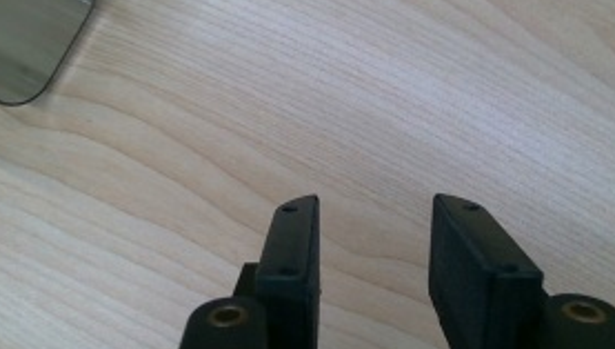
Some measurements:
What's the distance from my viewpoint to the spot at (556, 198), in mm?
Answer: 164 millimetres
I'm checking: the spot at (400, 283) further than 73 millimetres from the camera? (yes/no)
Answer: yes
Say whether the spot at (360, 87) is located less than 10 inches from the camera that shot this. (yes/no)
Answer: yes
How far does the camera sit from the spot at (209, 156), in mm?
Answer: 179 millimetres
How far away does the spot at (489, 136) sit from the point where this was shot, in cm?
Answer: 17.1 centimetres
